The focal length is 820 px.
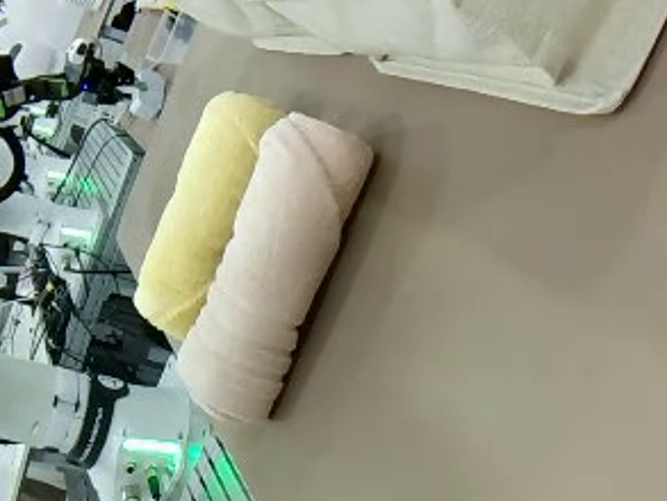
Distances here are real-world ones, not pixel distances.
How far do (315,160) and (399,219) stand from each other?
6.7 cm

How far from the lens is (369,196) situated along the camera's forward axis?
0.562 m

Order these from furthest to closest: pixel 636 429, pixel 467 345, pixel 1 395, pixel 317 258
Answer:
pixel 1 395 > pixel 317 258 > pixel 467 345 > pixel 636 429

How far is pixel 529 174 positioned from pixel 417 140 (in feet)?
0.410

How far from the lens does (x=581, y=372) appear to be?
345mm

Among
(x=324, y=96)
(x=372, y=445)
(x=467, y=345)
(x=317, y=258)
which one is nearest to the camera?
(x=467, y=345)

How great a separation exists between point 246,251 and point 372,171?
0.339ft

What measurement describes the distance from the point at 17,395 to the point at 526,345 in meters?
0.773

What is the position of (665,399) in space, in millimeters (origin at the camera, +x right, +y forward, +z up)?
(131, 302, -56)

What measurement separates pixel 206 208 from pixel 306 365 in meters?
0.187

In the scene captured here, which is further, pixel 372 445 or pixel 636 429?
pixel 372 445

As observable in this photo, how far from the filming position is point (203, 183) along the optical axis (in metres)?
0.682

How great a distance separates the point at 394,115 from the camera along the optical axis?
22.40 inches

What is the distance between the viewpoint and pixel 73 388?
1.019 m

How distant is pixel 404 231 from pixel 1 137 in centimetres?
81.7

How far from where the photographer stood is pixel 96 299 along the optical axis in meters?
2.154

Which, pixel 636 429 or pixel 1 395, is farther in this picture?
pixel 1 395

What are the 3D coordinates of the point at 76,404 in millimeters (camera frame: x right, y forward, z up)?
(-332, 1010, -192)

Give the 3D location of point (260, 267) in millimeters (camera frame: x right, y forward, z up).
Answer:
(-47, 537, -11)

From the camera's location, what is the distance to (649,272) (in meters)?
0.331

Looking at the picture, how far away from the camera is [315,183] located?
20.87 inches

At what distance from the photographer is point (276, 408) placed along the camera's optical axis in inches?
22.92

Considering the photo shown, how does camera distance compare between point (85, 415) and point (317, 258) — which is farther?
point (85, 415)
